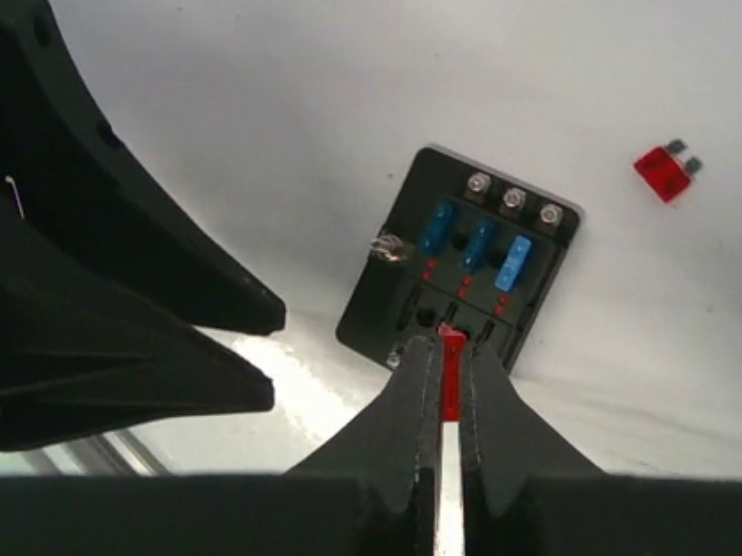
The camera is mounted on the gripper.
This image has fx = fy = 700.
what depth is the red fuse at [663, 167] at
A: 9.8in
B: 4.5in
A
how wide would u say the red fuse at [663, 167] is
0.7in
